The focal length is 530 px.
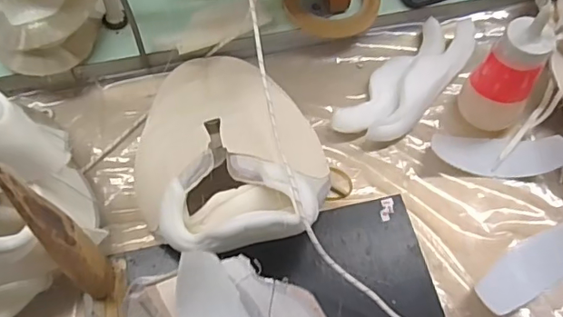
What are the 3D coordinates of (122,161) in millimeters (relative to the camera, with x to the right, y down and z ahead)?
(-168, 3, 555)

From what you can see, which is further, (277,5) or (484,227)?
(277,5)

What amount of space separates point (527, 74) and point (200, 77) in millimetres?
338

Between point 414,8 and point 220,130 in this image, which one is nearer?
point 220,130

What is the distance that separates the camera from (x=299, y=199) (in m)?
0.427

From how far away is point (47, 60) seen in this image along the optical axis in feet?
1.833

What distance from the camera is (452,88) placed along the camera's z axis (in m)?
0.597

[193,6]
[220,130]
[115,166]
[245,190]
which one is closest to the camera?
[245,190]

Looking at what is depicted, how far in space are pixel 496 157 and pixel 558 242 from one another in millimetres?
103

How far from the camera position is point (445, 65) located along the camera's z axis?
0.596 meters

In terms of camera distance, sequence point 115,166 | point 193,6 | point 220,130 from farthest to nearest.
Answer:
point 193,6 > point 115,166 > point 220,130

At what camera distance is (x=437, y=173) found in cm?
54.2

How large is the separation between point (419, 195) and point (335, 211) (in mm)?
99

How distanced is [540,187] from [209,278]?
40.0 cm

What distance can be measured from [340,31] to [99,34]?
0.913ft

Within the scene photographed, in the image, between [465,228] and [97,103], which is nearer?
[465,228]

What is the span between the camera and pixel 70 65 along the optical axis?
22.25 inches

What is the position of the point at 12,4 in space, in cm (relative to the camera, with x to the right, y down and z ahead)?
(-28.8, -16.5, 56.4)

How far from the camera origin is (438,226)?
1.698 feet

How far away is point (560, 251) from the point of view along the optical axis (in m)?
0.502

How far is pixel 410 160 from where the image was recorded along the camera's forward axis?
0.553 meters

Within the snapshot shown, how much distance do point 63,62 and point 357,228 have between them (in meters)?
0.354

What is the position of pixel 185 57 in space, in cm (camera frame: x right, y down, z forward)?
(-10.9, -11.5, 59.7)
